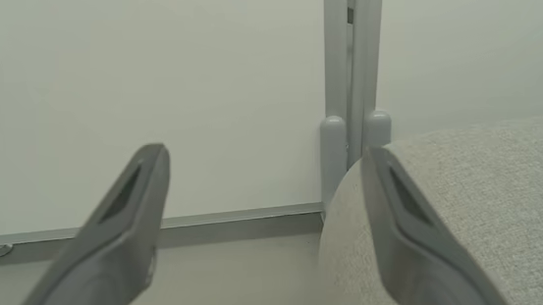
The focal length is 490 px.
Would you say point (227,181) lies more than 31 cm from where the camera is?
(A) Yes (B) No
(A)
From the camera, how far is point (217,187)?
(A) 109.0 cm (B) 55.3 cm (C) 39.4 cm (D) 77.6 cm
(D)
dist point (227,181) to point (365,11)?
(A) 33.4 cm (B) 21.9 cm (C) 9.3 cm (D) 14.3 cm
(A)
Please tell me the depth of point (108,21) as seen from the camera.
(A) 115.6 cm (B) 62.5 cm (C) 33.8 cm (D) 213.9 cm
(B)
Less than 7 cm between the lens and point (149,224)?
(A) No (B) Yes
(A)
